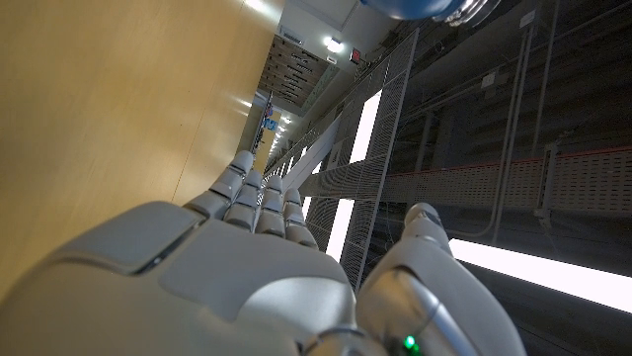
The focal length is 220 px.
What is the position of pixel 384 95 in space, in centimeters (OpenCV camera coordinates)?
(119.8, -133.3, 359.5)

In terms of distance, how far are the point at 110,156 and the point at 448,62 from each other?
4.182 m

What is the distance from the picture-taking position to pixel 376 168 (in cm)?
323.6

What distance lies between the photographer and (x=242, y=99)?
0.975 meters

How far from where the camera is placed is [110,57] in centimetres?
16.1

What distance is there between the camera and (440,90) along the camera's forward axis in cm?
369.6

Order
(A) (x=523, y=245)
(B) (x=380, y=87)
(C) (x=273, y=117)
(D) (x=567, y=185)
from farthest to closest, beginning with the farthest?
(C) (x=273, y=117) → (B) (x=380, y=87) → (A) (x=523, y=245) → (D) (x=567, y=185)

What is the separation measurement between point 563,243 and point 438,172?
1103 millimetres

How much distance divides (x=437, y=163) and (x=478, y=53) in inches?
58.26

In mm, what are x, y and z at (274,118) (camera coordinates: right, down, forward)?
(-832, -1326, 4822)

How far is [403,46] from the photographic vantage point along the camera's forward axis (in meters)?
3.595

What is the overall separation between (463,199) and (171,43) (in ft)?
8.183

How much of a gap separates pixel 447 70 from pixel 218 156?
3.877m

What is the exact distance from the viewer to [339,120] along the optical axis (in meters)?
4.870

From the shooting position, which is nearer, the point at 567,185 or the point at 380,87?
the point at 567,185

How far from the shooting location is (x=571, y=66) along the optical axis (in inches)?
85.24

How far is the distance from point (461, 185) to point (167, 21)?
2560 millimetres

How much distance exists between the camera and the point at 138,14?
0.180m

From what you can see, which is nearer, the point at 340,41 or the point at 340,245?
the point at 340,245

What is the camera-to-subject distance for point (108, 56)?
0.159 m

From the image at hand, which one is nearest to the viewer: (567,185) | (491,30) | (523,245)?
(567,185)

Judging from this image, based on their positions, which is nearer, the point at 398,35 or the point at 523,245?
the point at 523,245

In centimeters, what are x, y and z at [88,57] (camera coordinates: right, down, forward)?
(-14.5, -7.5, 14.2)
